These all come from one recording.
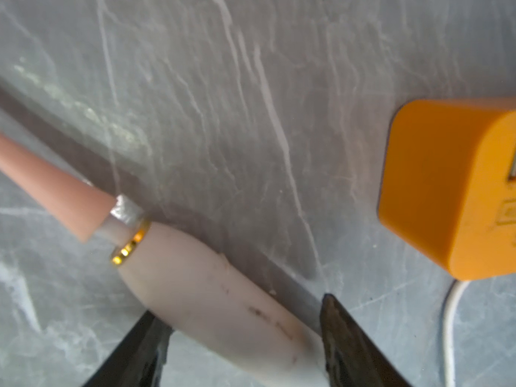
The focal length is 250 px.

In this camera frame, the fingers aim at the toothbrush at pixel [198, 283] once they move up.
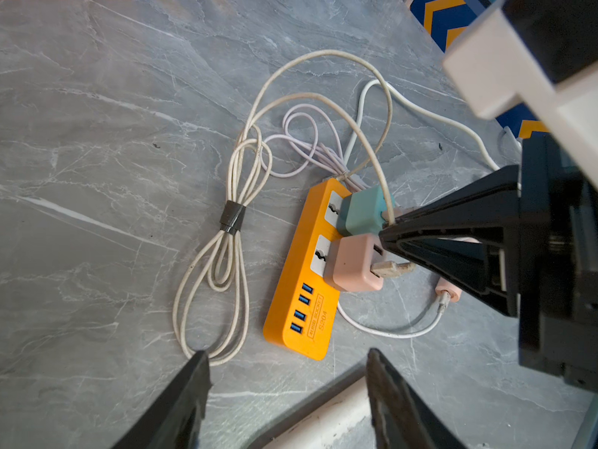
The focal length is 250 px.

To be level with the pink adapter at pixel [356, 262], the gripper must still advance 11.0 cm.
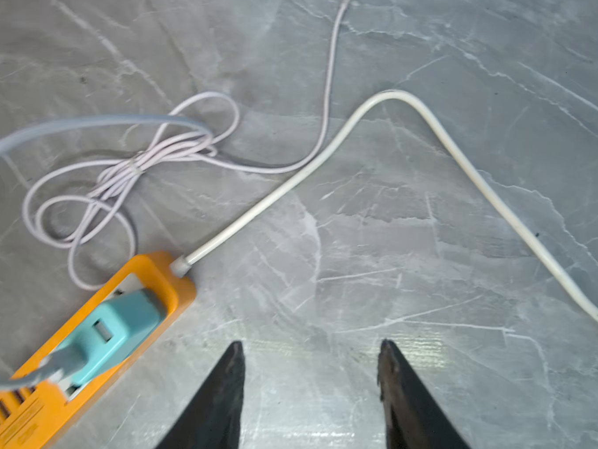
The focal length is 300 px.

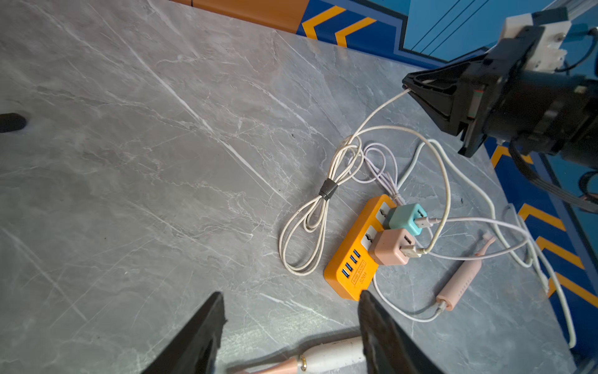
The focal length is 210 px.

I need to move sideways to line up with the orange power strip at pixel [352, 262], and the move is 8.1 cm to the right.
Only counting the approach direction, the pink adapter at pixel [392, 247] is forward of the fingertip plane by 13.7 cm.
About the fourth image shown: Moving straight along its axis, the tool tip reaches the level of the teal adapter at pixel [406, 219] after 17.3 cm.
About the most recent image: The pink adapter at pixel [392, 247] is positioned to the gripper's right.
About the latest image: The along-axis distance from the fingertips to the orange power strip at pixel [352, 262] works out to 14.4 cm.
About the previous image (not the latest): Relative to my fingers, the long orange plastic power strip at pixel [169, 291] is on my left.
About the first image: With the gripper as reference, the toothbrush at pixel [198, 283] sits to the left.
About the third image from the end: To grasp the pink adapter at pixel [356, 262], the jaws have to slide right.
